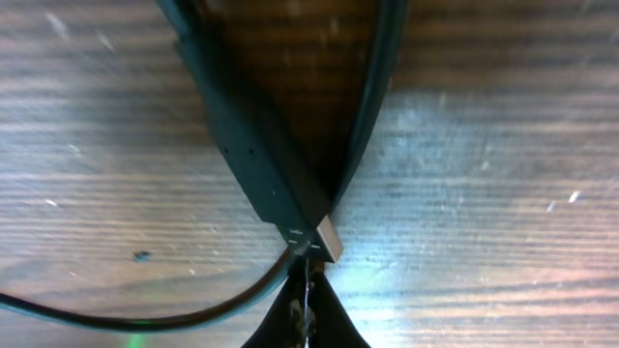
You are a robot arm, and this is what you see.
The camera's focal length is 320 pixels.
The distance from the camera to the point at 547,275 comes out to eighty-five millimetres.
Measured from the camera, the point at 78,235 is ninety millimetres away.
The estimated depth of the point at 440,169 from the camera is sixty-two millimetres.
Of the point at 462,212 and the point at 96,251, the one farther from the camera is the point at 96,251.
Relative to the camera, the point at 148,287 sits at a depth of one hundred ten millimetres.
From the viewpoint of this photo, the point at 501,91 is fifty millimetres away.
